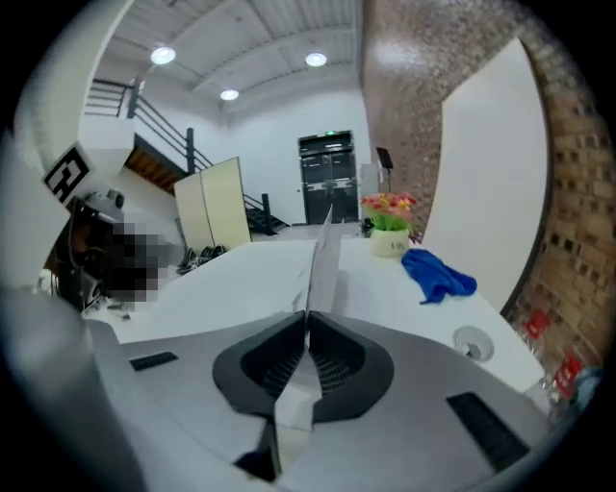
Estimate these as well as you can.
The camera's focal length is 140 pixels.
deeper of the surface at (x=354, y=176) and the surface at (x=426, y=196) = surface at (x=354, y=176)
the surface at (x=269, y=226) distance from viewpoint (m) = 4.41
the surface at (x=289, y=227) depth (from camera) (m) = 5.49
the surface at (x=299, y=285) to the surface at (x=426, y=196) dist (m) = 1.88
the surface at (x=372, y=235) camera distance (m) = 0.42
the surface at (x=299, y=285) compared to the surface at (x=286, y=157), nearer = surface at (x=299, y=285)
